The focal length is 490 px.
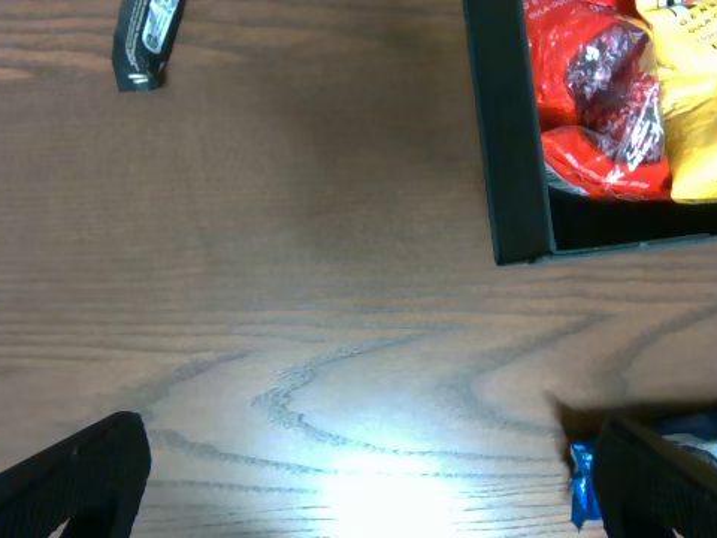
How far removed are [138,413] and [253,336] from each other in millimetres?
84

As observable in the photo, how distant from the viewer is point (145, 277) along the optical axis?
11.74 inches

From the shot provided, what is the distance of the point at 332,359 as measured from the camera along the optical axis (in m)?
0.297

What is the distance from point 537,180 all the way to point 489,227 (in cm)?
8.6

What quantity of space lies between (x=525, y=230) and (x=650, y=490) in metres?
0.173

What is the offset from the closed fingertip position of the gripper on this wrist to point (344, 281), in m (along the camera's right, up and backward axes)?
(-0.009, 0.026, -0.203)

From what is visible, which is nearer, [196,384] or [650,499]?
[650,499]

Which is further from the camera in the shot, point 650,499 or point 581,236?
point 581,236

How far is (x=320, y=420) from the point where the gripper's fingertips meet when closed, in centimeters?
21.0

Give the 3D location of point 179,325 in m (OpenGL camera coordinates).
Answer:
(-0.109, -0.034, -0.297)

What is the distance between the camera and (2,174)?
30.0 centimetres

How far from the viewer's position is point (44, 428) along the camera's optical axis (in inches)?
11.61

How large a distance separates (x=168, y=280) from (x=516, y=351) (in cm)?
21.8

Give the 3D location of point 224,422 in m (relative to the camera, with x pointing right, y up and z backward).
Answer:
(-0.081, -0.093, -0.295)

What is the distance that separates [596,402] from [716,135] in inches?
6.45

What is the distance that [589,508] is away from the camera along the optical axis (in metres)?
0.269

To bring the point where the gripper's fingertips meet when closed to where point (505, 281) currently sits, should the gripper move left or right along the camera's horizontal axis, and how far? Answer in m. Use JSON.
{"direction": "right", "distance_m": 0.090}

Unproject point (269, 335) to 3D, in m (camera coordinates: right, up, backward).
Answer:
(-0.054, -0.041, -0.297)

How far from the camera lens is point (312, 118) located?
11.87 inches

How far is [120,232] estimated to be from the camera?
29.9 cm

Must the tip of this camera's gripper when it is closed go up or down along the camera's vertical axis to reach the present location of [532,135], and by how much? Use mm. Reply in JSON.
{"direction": "up", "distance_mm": 93}

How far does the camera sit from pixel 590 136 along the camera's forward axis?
9.51 inches

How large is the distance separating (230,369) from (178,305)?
0.166 ft

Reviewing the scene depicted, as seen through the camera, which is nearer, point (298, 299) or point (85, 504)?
point (85, 504)

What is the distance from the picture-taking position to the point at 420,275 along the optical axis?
298 millimetres
